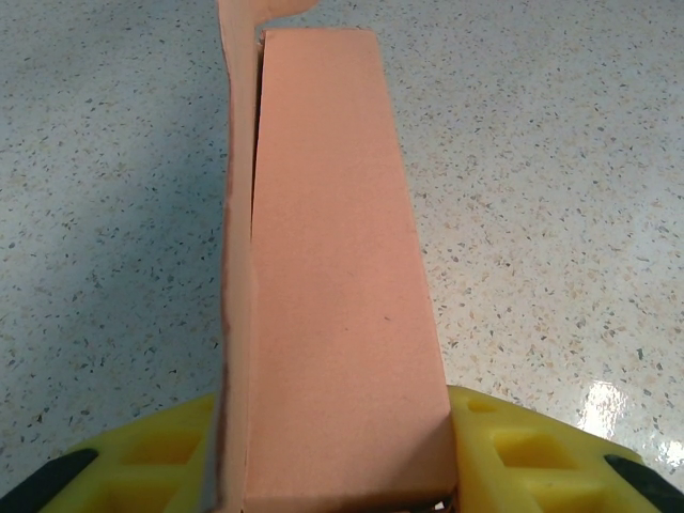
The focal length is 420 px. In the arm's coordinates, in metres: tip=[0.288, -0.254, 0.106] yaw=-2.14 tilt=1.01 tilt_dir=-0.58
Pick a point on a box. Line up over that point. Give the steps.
Box: at (332, 300)
Where the gripper would land: (347, 408)
Gap right in the image: about -0.004 m
Gap up in the image: about 0.019 m
Image right, in the arm's axes = (cos(yaw), sin(yaw)) = (cos(-2.14), sin(-2.14)) = (-0.539, -0.842)
Image up, in the arm's axes = (-sin(yaw), cos(yaw)) = (0.842, -0.539)
Move = gap right * image right + gap up * image up = -0.004 * (-0.539, -0.842) + 0.019 * (0.842, -0.539) = (0.018, -0.007) m
New position = tip + move = (0.288, -0.254) + (0.018, -0.007) = (0.306, -0.261) m
Distance to move = sqrt(0.018^2 + (-0.007)^2) = 0.019 m
Lined up already (within 0.02 m)? 0.019 < 0.02, so yes
